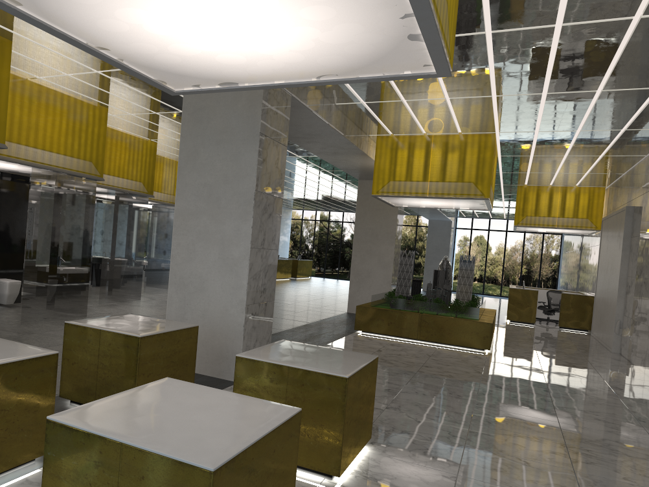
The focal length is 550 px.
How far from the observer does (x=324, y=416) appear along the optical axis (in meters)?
5.94

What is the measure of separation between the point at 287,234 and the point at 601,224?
28488mm

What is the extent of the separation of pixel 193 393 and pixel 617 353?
60.0ft

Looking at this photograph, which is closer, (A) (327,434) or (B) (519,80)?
(A) (327,434)

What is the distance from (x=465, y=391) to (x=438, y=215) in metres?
29.2

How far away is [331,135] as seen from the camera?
14649 mm

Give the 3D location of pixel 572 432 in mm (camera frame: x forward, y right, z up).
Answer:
(9394, 3611, -2856)

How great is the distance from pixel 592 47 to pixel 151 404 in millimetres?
8980

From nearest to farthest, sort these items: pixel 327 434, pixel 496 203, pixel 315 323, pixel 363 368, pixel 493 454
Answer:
pixel 327 434
pixel 363 368
pixel 493 454
pixel 315 323
pixel 496 203

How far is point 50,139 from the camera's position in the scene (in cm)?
1255

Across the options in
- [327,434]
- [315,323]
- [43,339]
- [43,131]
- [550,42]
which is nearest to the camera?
[327,434]

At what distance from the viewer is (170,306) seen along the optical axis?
32.8ft

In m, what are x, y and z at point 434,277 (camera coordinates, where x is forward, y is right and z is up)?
(20.44, 3.63, -1.19)

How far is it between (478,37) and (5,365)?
8292 mm

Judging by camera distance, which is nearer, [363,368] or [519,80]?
[363,368]

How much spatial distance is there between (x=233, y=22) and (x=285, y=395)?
12.5 feet

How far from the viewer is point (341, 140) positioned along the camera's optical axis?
15198 mm

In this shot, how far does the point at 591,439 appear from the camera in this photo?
9185 mm

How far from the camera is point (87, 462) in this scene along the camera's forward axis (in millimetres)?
3269

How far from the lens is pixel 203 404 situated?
419 centimetres

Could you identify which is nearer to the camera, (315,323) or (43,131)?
(43,131)

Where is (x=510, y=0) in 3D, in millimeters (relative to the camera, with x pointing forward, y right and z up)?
(8099, 2357, 3183)

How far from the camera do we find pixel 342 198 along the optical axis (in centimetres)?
3718
